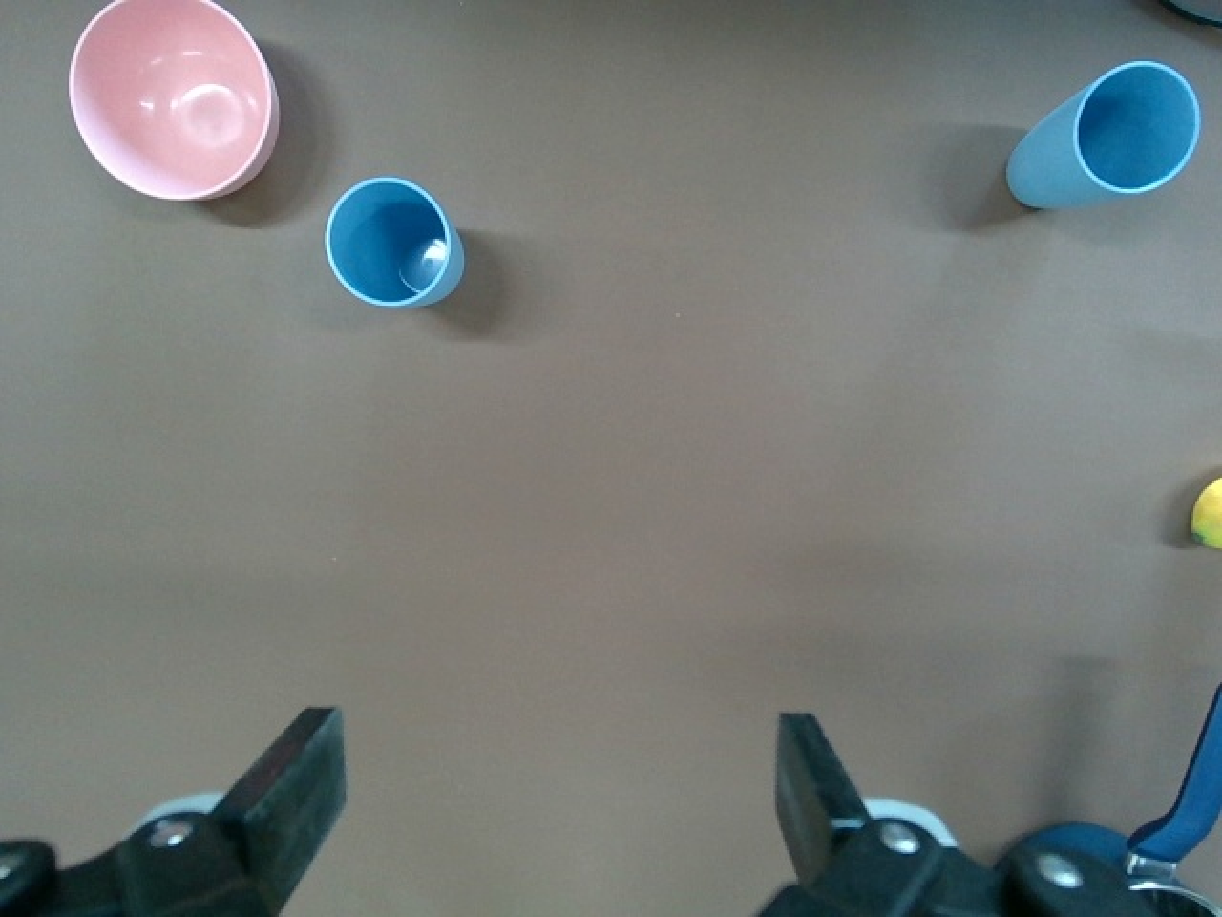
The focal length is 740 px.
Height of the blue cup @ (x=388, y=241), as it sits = 10.4 cm
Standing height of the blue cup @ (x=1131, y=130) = 9.7 cm
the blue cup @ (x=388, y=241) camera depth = 54.0 cm
